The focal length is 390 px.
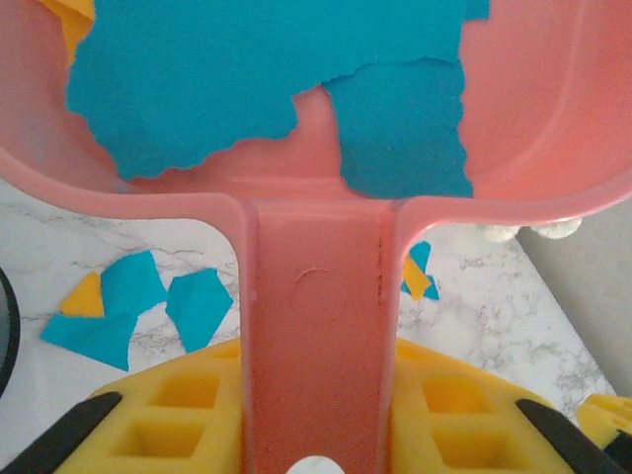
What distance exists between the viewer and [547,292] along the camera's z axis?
70.6 cm

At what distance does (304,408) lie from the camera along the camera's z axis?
6.4 centimetres

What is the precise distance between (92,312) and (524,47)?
37.1 centimetres

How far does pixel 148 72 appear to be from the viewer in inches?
3.56

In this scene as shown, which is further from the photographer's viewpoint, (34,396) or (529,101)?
(34,396)

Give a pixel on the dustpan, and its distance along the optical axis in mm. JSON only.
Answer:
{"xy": [316, 337], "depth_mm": 60}

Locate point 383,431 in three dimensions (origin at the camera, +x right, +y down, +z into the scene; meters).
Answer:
(0.011, 0.031, 0.061)

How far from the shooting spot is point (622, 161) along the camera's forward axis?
65 millimetres

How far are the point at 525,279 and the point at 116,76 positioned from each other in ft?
2.443

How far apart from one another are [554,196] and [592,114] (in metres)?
0.029

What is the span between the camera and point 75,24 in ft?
0.290

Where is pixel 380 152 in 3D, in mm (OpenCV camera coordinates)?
(16, -20, 94)

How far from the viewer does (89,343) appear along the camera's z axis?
0.330m

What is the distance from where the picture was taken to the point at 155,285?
378mm

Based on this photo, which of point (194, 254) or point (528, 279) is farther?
point (528, 279)

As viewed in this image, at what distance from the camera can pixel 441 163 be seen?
0.093 m

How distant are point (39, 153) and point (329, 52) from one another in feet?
0.213

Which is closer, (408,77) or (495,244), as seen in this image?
(408,77)
